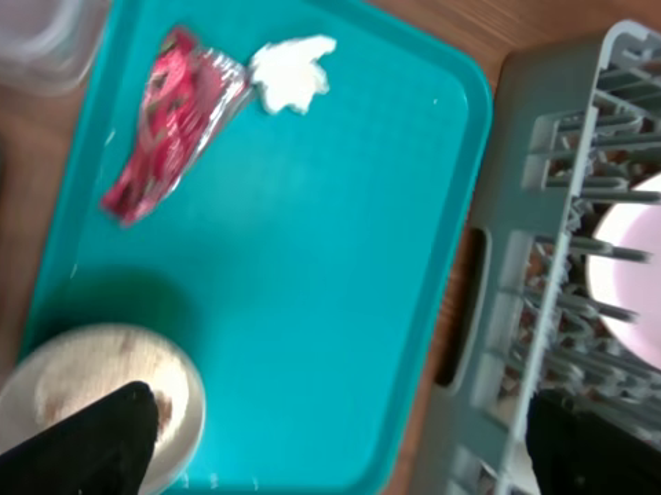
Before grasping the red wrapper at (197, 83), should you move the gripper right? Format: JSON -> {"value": false}
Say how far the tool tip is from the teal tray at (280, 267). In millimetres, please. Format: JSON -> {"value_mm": 267}
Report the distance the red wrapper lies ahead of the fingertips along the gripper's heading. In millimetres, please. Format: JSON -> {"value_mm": 248}
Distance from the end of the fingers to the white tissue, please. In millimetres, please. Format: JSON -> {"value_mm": 272}
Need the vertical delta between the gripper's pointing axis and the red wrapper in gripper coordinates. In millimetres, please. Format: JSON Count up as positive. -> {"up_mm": 40}
